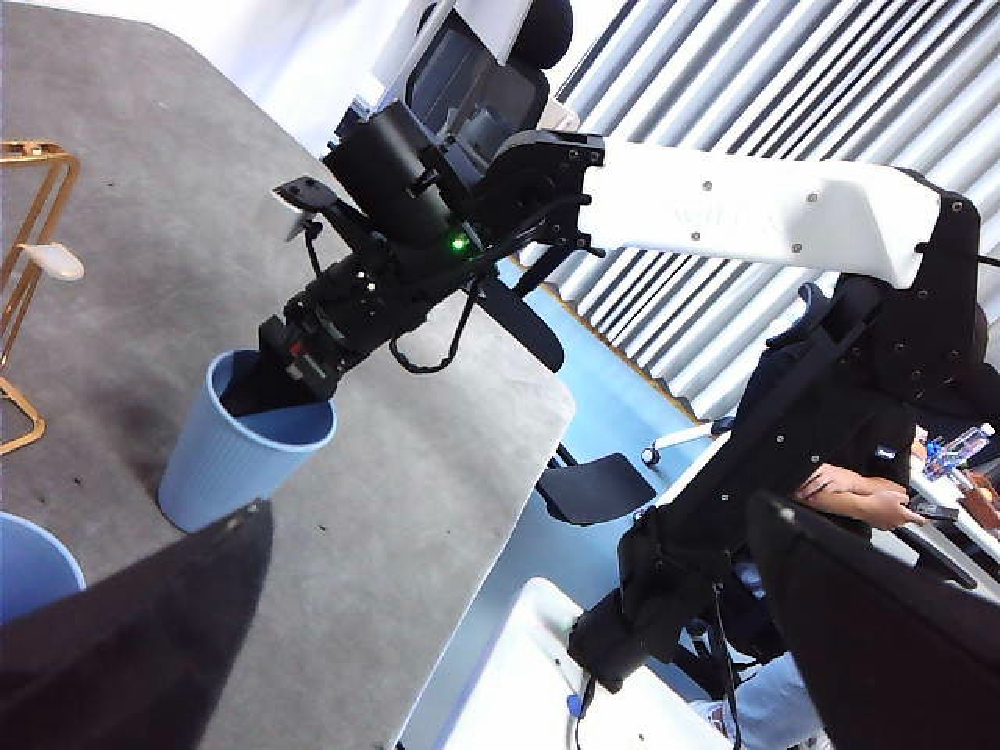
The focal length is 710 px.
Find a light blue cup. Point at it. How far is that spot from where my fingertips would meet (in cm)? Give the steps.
Where the fingertips would meet: at (517, 546), depth ≈ 12.3 cm
Light blue cup: at (227, 461), depth ≈ 42.0 cm
Ahead = object depth − fingertip depth = 42.0 − 12.3 = 29.7 cm
Right of the fingertips ≈ -16.9 cm
Down from the fingertips ≈ 2.1 cm
Distance = √(ahead² + right² + down²) = √(29.7² + (-16.9)² + 2.1²) = 34.2 cm
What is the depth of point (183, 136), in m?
0.799
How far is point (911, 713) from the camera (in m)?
0.089
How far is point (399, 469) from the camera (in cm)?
63.3
